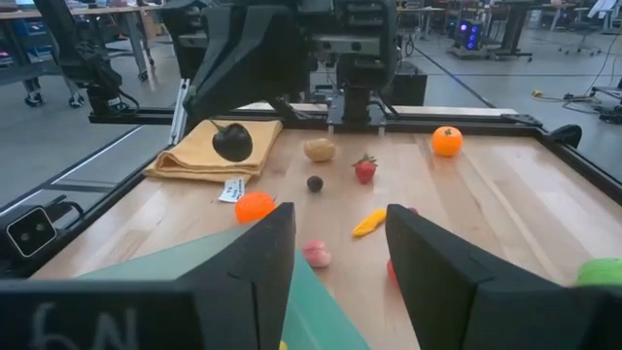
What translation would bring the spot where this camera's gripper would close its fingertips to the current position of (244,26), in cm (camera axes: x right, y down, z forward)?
(-5.2, -11.0, 8.7)

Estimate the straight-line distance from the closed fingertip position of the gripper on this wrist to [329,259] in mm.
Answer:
255

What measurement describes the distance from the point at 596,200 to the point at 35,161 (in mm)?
3148

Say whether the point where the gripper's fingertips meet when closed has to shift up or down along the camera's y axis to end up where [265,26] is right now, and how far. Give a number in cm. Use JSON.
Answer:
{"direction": "up", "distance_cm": 10.6}

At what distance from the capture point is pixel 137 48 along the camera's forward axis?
3.988 metres

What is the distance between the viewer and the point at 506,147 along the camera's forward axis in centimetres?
60.2

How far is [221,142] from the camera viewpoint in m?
0.200

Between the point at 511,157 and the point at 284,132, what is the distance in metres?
0.442

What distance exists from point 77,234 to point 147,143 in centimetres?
251.2

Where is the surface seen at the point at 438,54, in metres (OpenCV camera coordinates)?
(2.050, -1.860, 4.953)

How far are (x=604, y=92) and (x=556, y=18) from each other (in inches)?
87.02

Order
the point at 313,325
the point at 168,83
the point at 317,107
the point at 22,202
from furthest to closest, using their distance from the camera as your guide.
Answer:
the point at 168,83 > the point at 22,202 > the point at 317,107 > the point at 313,325

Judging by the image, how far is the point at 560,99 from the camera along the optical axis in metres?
3.503

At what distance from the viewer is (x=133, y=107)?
78.1 cm

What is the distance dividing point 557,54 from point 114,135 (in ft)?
21.133

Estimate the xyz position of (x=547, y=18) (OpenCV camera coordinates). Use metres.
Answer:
(3.874, -2.490, 5.041)

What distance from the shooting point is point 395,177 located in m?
0.509

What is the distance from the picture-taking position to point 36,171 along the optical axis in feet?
7.275

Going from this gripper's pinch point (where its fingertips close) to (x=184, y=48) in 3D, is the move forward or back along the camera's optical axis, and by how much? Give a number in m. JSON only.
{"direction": "forward", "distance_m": 0.147}

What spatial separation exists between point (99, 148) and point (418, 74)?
259.6cm

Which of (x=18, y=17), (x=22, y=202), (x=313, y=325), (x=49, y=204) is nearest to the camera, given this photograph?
(x=313, y=325)

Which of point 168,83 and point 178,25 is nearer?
point 178,25

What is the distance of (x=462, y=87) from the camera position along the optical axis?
377.0 centimetres

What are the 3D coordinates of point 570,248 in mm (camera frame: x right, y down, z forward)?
(301, 88, 358)

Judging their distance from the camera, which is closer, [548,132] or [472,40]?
[548,132]

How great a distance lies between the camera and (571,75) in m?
4.276

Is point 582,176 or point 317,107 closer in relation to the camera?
point 582,176
